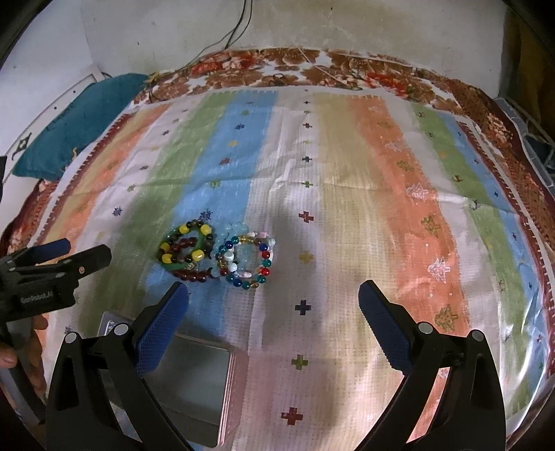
**Tell me how far into the scene the spot at pixel (135, 141) sits, measured from the camera. In centimetres, please.**
43.9 centimetres

**What's the as-the-crow-flies distance from the spot at pixel (412, 87) to the spot at pixel (359, 279), in centimetres?**
72.3 centimetres

**Is the spot at pixel (324, 62) farther from the camera than the spot at pixel (359, 279), or is it the other way around?**
the spot at pixel (324, 62)

**Camera-to-spot at pixel (412, 87) range, in centimetres?**
51.0 centimetres

**So how far away from us is the spot at pixel (340, 257) in this picture, in centimetres?**
24.0 centimetres

